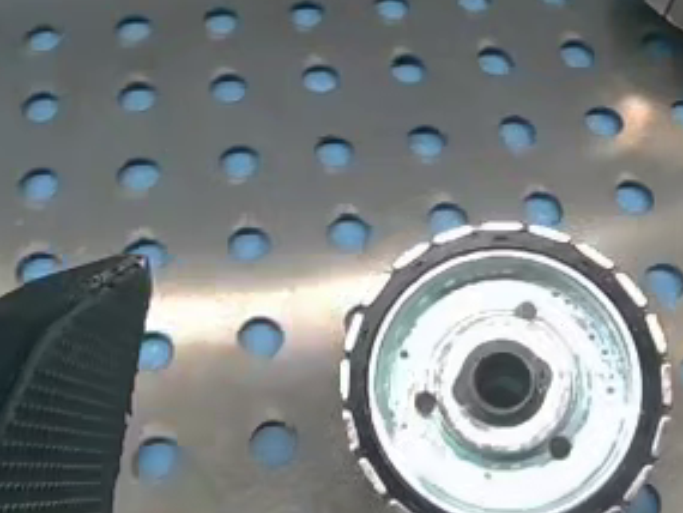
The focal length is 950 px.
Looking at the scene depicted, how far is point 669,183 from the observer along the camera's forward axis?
160 mm

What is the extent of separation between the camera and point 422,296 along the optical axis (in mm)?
120

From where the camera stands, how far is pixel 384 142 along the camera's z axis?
0.16 meters

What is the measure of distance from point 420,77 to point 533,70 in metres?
0.02

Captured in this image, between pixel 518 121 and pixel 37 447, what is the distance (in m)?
0.11

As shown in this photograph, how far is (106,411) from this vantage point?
9.2 cm

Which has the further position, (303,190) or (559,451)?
(303,190)

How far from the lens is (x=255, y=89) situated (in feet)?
0.54

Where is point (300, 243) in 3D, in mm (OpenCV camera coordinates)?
(-6, -2, 151)

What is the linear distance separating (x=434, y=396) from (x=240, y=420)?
0.107ft

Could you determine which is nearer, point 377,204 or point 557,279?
point 557,279

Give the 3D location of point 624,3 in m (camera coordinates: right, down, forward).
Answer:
(0.055, -0.049, 0.179)

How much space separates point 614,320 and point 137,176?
8.1cm

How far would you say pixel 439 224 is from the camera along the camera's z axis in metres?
0.15

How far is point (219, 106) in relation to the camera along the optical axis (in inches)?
6.41

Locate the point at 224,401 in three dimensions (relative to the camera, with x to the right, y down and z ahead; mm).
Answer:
(-17, 21, 138)

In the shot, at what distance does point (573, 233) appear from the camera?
0.15m

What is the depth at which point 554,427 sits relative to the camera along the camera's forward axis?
0.11 meters

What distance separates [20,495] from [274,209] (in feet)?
0.29

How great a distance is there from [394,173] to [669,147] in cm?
5.0

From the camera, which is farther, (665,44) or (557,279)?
(665,44)
